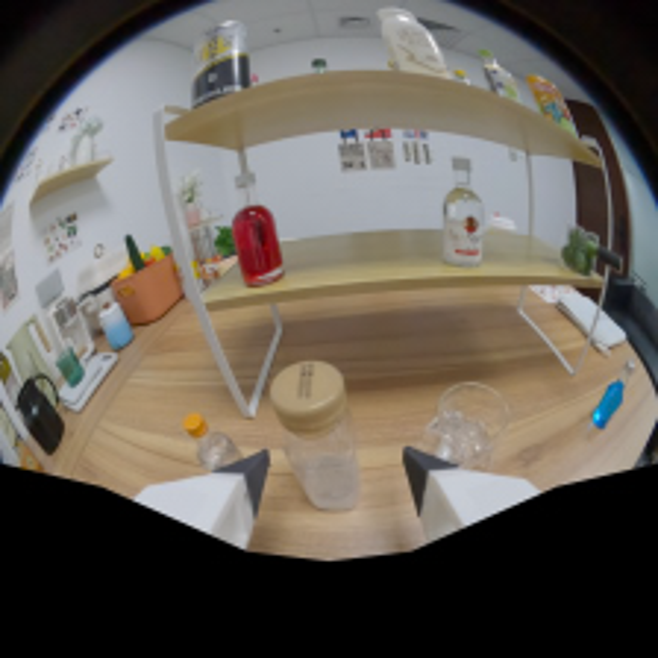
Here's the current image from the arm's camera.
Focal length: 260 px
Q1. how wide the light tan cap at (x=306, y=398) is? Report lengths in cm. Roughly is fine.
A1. 4 cm.

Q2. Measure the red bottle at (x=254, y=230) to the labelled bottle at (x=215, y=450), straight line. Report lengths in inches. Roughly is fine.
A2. 7 in.

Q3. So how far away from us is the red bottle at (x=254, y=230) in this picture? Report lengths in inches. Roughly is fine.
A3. 8 in.

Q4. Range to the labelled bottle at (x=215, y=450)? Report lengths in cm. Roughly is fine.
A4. 18 cm.

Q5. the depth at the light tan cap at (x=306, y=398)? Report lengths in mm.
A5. 117 mm.

